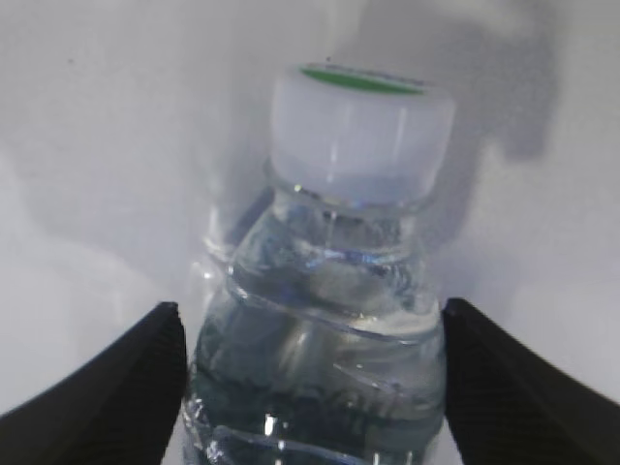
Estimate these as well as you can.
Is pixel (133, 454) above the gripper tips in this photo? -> no
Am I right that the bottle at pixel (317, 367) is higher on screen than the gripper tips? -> no
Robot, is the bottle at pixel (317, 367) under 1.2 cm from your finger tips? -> no
